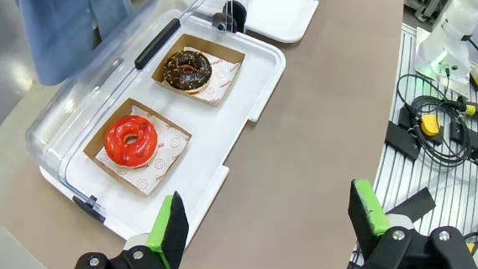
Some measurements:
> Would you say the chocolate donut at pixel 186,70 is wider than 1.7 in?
yep
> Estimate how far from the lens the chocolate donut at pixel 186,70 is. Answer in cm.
roughly 57.3 cm
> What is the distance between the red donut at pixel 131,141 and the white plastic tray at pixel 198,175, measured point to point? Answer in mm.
roughly 130 mm
